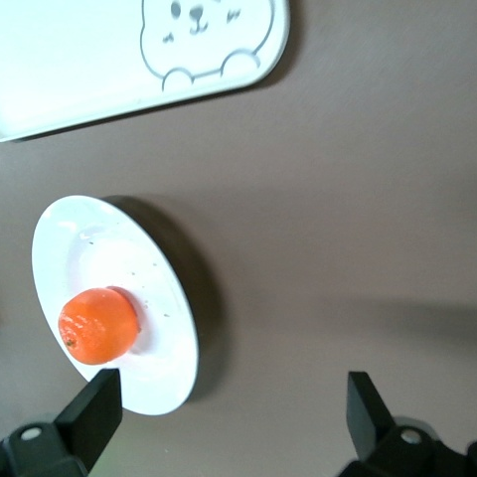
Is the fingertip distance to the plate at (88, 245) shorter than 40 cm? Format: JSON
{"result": true}
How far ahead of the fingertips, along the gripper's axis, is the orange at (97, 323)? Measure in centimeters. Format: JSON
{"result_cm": 17.8}
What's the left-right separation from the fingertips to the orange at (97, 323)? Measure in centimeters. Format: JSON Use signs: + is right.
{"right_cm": -13.5}
